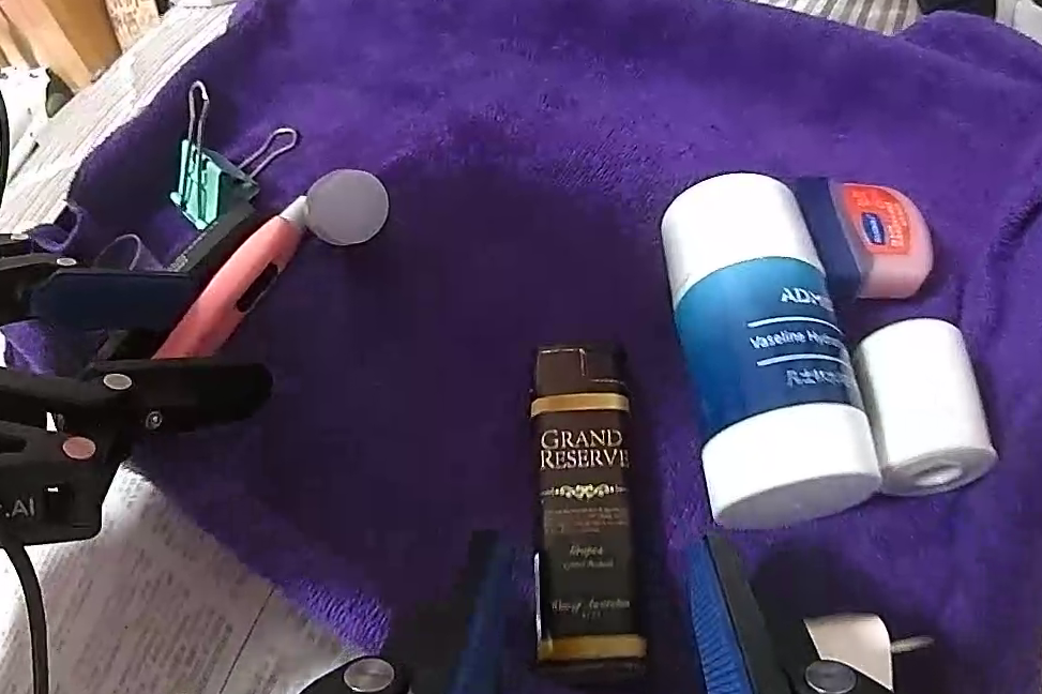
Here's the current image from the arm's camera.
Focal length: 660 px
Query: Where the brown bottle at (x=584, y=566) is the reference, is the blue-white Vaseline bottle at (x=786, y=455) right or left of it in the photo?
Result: Right.
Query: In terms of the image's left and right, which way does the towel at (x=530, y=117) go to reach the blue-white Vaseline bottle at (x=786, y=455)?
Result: Right.
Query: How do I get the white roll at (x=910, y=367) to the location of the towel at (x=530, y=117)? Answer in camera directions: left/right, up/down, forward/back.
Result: Left by 3.5 inches, up by 3.5 inches, forward by 3.4 inches.
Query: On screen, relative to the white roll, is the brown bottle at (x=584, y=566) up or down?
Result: Down.
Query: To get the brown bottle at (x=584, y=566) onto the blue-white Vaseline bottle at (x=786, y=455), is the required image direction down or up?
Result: Up.
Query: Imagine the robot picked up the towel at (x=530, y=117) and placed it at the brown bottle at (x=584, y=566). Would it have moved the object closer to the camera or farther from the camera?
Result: Closer.
